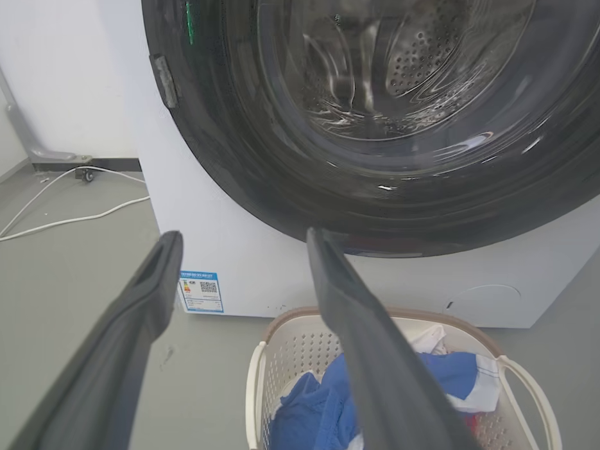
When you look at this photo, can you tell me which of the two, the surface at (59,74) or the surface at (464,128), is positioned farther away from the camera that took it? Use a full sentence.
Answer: As for the surface at (59,74) and the surface at (464,128), the farther away is the surface at (59,74).
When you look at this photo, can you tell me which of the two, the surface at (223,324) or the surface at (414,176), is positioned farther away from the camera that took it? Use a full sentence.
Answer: As for the surface at (223,324) and the surface at (414,176), the farther away is the surface at (223,324).
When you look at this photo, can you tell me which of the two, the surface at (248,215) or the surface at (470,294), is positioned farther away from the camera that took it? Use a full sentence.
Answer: As for the surface at (248,215) and the surface at (470,294), the farther away is the surface at (470,294).
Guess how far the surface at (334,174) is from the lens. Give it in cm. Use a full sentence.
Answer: In camera coordinates, the surface at (334,174) has a depth of 36.6 centimetres.
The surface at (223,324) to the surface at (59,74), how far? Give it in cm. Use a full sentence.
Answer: The direct distance between the surface at (223,324) and the surface at (59,74) works out to 85.8 centimetres.
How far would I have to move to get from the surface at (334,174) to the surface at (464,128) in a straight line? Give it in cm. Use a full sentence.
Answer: The Euclidean distance from the surface at (334,174) to the surface at (464,128) measures 16.0 centimetres.
